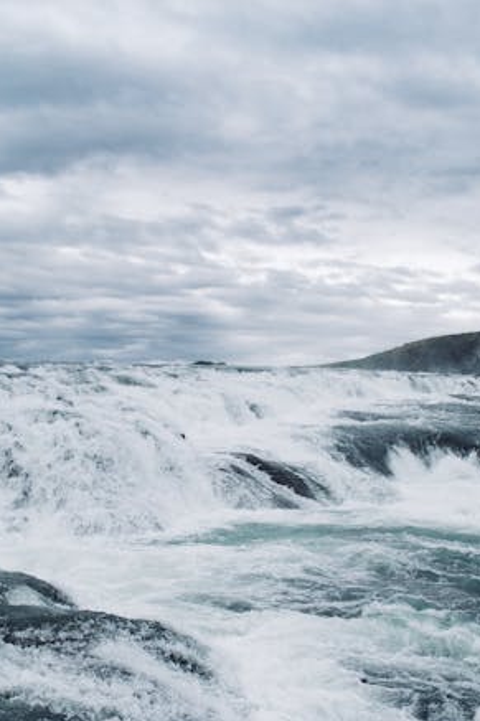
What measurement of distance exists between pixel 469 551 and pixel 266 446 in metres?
9.12

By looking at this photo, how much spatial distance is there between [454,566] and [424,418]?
1489 cm

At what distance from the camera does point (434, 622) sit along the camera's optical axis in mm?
9388

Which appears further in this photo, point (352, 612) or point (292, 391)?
point (292, 391)

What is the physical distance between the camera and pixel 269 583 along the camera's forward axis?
11300mm

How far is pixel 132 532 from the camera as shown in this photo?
1500 cm

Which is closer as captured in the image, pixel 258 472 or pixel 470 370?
pixel 258 472

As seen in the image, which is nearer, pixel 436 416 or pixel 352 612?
pixel 352 612

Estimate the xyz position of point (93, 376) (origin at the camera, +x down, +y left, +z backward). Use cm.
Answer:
(63, 513, -2745)

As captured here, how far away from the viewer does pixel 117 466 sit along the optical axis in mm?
17209

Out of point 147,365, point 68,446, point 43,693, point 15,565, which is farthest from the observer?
point 147,365

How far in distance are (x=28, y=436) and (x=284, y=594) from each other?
908cm

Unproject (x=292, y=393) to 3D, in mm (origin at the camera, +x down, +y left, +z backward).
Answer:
(1347, -2084, -30579)

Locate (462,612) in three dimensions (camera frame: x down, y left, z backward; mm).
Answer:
(3269, -2881, -9712)

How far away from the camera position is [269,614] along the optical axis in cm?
986

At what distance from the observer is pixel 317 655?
27.7 ft

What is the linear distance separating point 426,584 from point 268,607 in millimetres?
2536

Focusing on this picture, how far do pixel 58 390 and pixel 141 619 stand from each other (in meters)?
15.4

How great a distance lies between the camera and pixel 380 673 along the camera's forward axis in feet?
26.1

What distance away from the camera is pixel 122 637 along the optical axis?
25.4 feet

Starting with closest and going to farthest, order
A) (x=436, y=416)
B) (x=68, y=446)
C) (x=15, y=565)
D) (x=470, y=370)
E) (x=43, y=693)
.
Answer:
(x=43, y=693) → (x=15, y=565) → (x=68, y=446) → (x=436, y=416) → (x=470, y=370)

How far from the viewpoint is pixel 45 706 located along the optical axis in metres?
6.36

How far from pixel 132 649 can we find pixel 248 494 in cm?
1002
